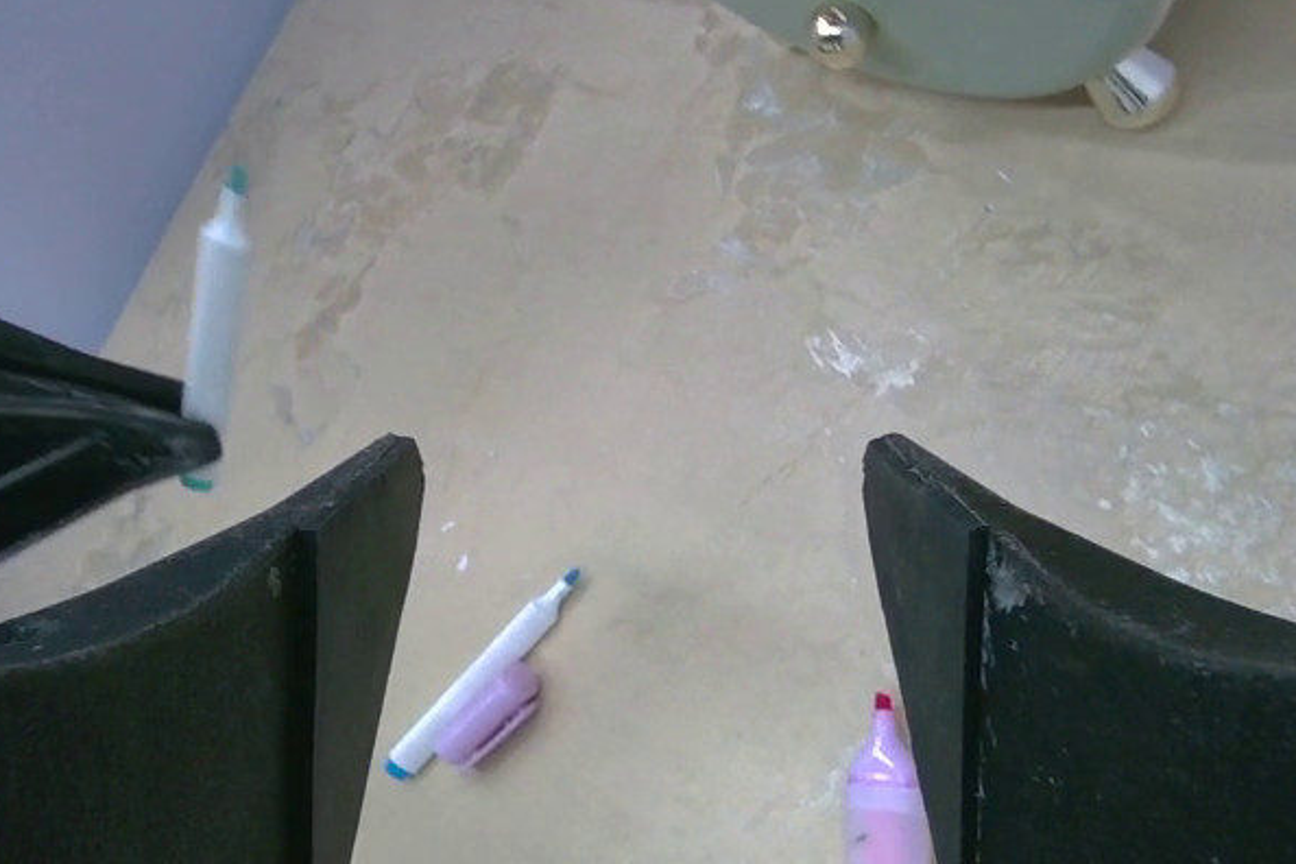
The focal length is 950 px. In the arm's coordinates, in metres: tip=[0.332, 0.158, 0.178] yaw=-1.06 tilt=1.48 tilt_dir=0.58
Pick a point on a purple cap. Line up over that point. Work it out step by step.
Purple cap: pixel (489, 714)
Where the gripper would land: (989, 666)
Offset right in the picture ≈ -0.171 m
Offset up in the picture ≈ 0.003 m
Picture right, in the arm's axes = (cos(yaw), sin(yaw)) = (cos(-1.06), sin(-1.06)) = (0.489, -0.872)
Picture up, in the arm's axes = (-sin(yaw), cos(yaw)) = (0.872, 0.489)
Move = offset right × picture right + offset up × picture up = -0.171 × (0.489, -0.872) + 0.003 × (0.872, 0.489) = (-0.081, 0.151) m
Target = tip + move = (0.332, 0.158) + (-0.081, 0.151) = (0.251, 0.309) m
Distance to move = √((-0.081)² + 0.151²) = 0.171 m
Already lined up (within 0.02 m)? 0.171 ≥ 0.02, so no
